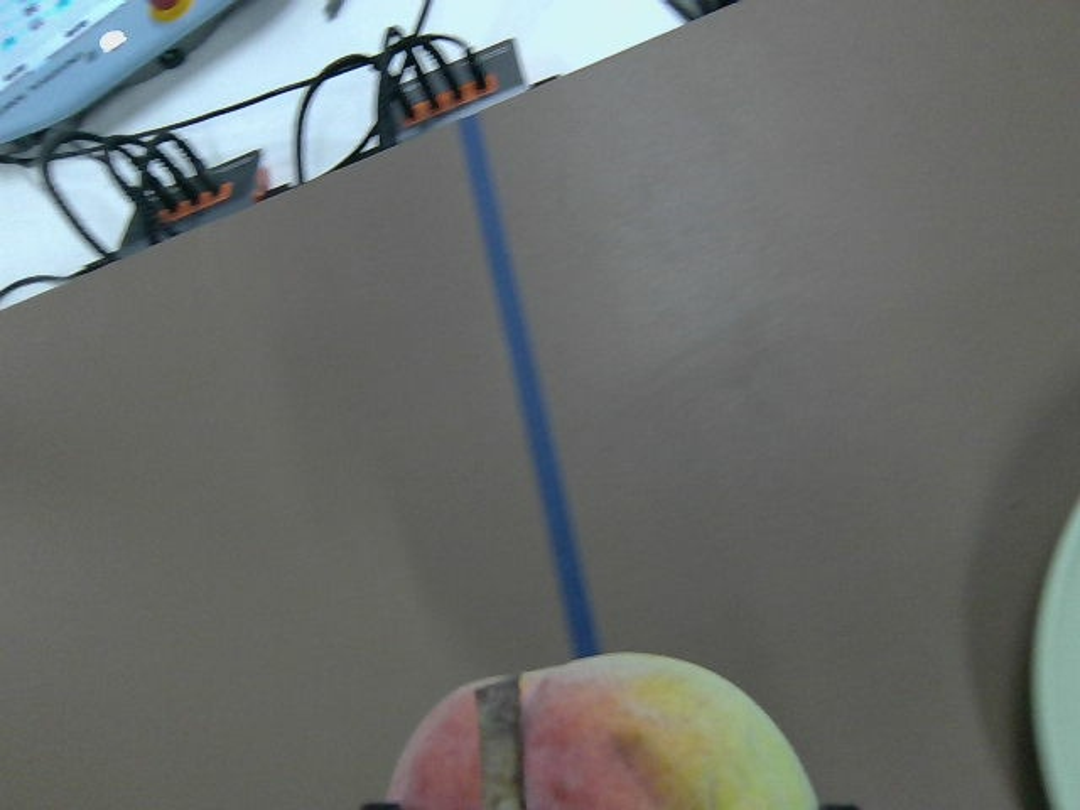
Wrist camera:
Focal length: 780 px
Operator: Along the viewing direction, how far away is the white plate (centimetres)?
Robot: Seen from the camera, the white plate lies at a depth of 25.0 centimeters.
